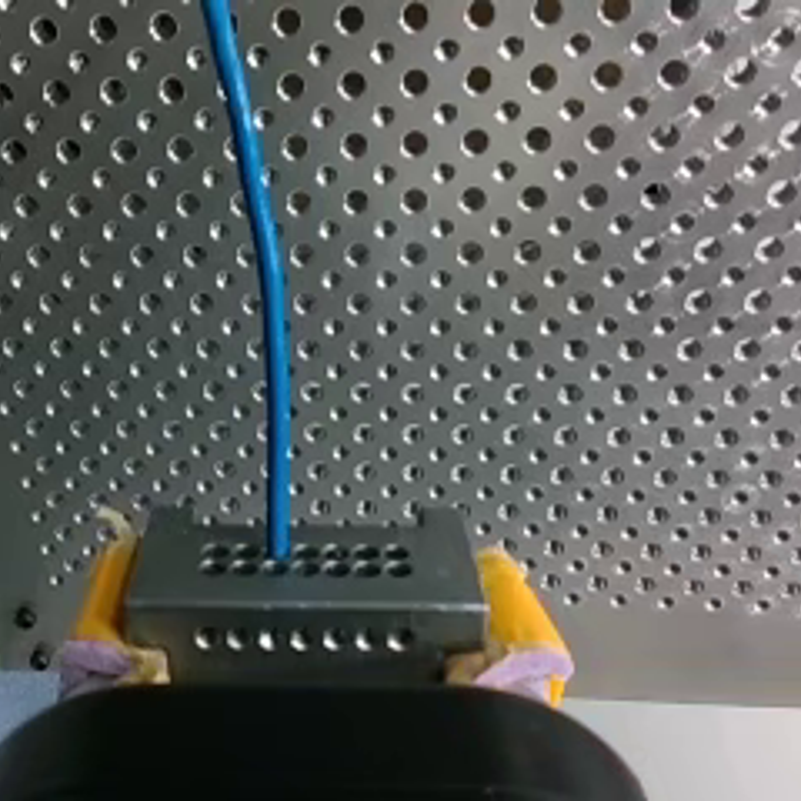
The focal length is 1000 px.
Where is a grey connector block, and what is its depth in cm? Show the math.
Position in the image: (302, 599)
Edges: (125, 594), (482, 598)
Span in pixels = sqrt((482 - 125)**2 + (598 - 594)**2) = 357 px
Real span ~ 4.1 cm
Distance from the camera = focal length * real span / span in pixels = 1000 * 4.1 / 357 = 11.5 cm
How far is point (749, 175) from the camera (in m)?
0.33
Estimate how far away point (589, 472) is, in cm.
40.9
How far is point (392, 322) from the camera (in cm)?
38.2
